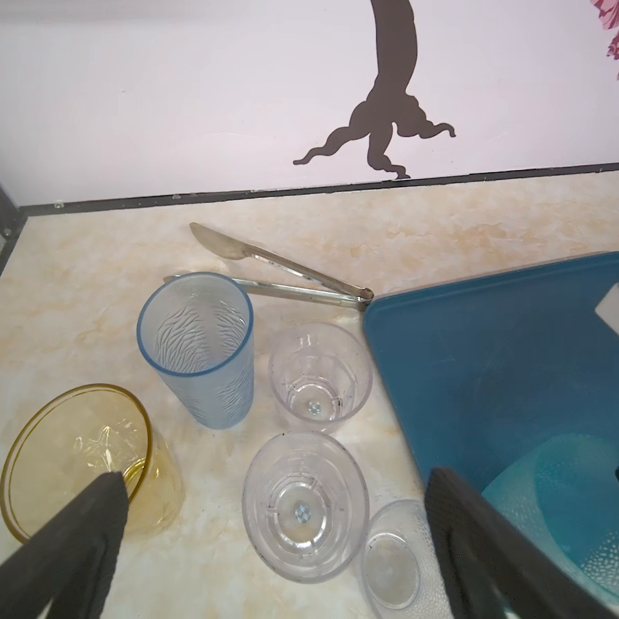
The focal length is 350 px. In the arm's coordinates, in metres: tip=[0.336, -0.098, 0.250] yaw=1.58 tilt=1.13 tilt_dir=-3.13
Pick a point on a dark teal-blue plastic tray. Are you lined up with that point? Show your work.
Dark teal-blue plastic tray: at (505, 368)
Going straight down, the gripper lands at: (279, 554)
Offset right in the picture ≈ 0.239 m
Offset up in the picture ≈ 0.146 m
Picture right, in the arm's axes = (cos(yaw), sin(yaw)) = (cos(1.58), sin(1.58)) = (-0.009, 1.000)
Picture up, in the arm's axes = (-sin(yaw), cos(yaw)) = (-1.000, -0.009)
Move = offset right * picture right + offset up * picture up = 0.239 * (-0.009, 1.000) + 0.146 * (-1.000, -0.009) = (-0.148, 0.238) m
New position = tip + move = (0.336, -0.098) + (-0.148, 0.238) = (0.188, 0.140) m
Distance to move = sqrt((-0.148)^2 + 0.238^2) = 0.280 m
Lined up (within 0.02 m)? 0.280 >= 0.02, so no
